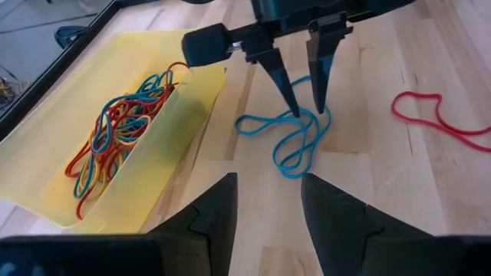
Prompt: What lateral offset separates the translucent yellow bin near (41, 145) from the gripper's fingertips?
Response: For the translucent yellow bin near (41, 145): 10.5 in left.

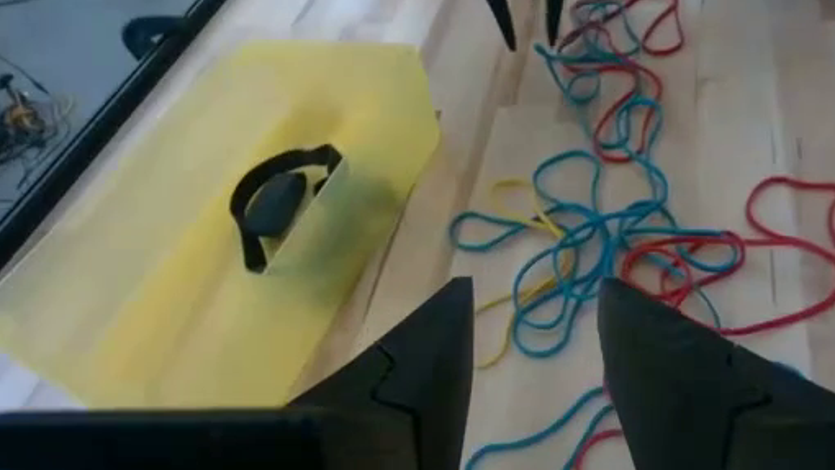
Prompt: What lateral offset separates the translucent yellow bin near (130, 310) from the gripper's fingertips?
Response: For the translucent yellow bin near (130, 310): 10.2 in left.

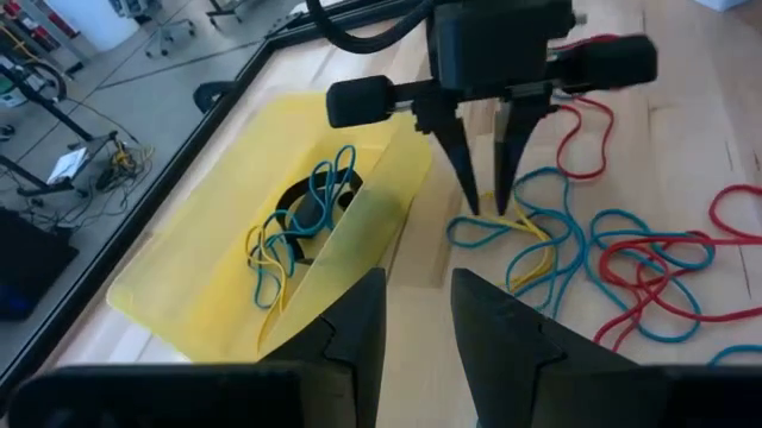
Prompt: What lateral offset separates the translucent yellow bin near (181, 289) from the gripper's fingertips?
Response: For the translucent yellow bin near (181, 289): 7.9 in left.

